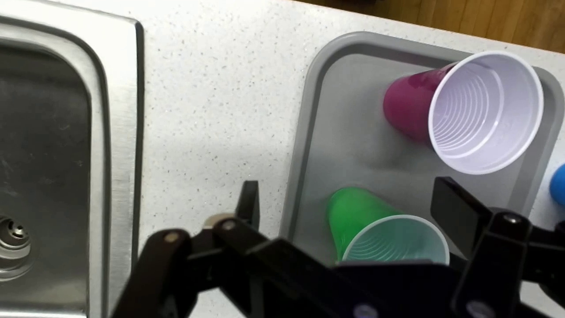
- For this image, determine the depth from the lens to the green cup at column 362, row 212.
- 28.4 centimetres.
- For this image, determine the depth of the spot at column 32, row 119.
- 42.5 centimetres.
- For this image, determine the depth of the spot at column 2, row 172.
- 44.0 centimetres.
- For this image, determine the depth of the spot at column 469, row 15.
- 122.1 centimetres.
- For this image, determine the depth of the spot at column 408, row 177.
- 37.7 centimetres.
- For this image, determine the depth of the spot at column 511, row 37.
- 126.5 centimetres.
